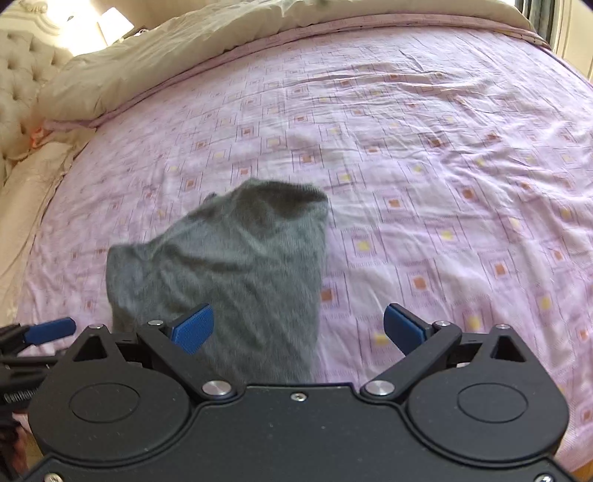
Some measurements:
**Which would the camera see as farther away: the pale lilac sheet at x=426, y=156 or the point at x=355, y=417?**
The pale lilac sheet at x=426, y=156, it's more distant.

